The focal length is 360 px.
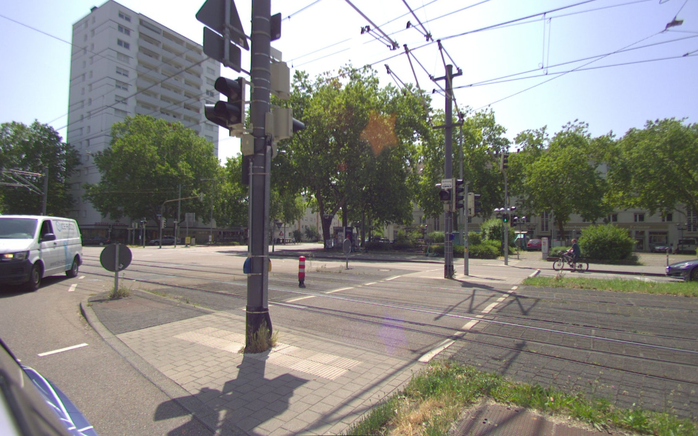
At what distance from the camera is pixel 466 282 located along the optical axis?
11.5 metres

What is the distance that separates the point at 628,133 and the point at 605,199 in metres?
10.4

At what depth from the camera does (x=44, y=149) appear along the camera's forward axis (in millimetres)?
65785

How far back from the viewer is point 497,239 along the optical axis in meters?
33.0

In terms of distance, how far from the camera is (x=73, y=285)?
1075 cm

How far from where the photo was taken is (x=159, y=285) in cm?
1078

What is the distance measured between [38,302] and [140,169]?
56.4 m

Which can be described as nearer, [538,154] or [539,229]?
[538,154]

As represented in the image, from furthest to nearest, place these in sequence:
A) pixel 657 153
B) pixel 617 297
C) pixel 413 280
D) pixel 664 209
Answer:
pixel 664 209, pixel 657 153, pixel 413 280, pixel 617 297

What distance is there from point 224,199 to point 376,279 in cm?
5790

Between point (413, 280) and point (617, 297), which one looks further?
point (413, 280)

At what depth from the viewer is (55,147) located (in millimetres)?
65828

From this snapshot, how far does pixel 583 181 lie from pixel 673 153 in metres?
9.76

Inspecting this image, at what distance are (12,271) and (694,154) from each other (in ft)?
191

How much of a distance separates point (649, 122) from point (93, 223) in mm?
90702

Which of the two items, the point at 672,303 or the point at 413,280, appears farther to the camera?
the point at 413,280

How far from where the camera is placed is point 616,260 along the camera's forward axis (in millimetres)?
22925

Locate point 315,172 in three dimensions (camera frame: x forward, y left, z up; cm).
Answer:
(3752, 290, 447)

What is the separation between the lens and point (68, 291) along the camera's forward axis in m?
9.50

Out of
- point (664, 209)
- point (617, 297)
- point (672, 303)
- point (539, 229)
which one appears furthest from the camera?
point (539, 229)

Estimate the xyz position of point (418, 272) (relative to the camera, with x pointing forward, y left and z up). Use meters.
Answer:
(15.44, -3.21, -2.32)

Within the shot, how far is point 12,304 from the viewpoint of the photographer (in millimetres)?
7790

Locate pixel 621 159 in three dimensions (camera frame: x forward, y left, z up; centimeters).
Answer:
(4895, -3745, 751)
